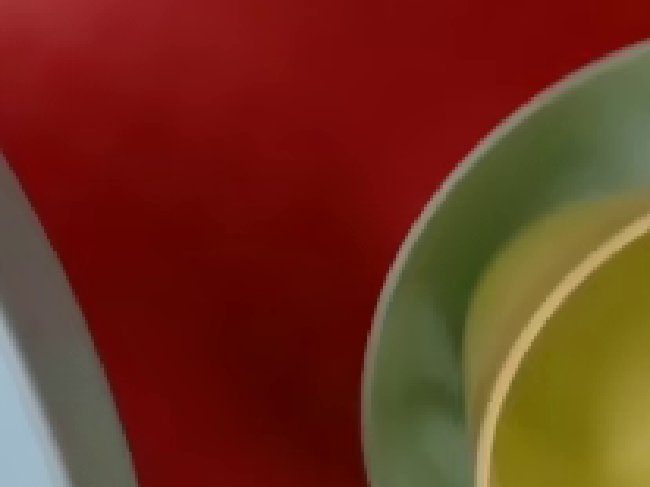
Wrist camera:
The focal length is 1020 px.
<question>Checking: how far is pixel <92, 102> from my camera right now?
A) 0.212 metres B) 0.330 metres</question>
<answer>A</answer>
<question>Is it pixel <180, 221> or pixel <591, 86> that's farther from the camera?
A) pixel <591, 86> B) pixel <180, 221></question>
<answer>B</answer>
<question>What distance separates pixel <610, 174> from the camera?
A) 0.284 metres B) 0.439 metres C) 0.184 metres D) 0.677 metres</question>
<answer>C</answer>
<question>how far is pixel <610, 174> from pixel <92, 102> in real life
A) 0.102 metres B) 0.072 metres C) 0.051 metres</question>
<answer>A</answer>
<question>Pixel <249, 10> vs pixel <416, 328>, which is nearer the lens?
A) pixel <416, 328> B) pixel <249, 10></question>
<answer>A</answer>
